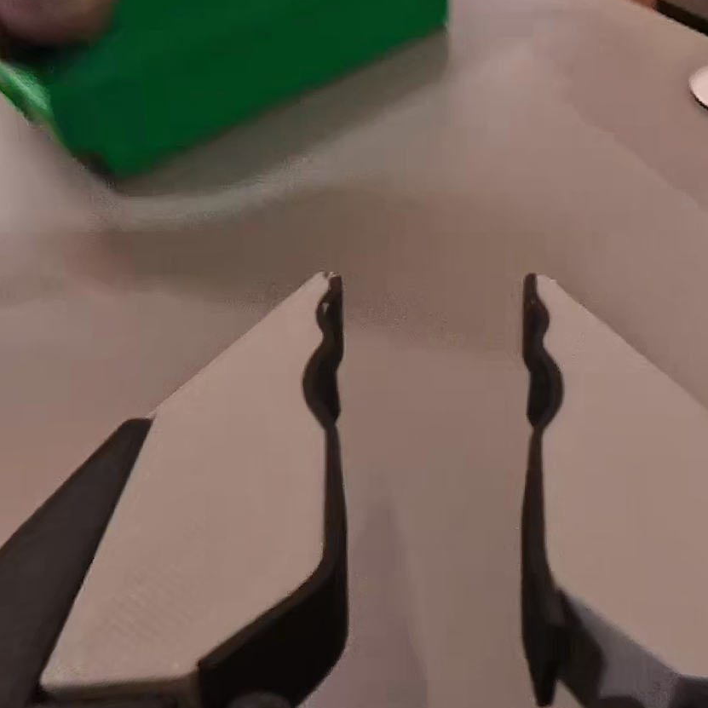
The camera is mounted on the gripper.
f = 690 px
Of the surface at (195,567) and the surface at (492,211), the camera is farther from the surface at (492,211).
The distance between the lens and the surface at (273,227) is 14.4 inches.
The estimated distance from the surface at (273,227) to the surface at (687,202) is 8.4 inches.
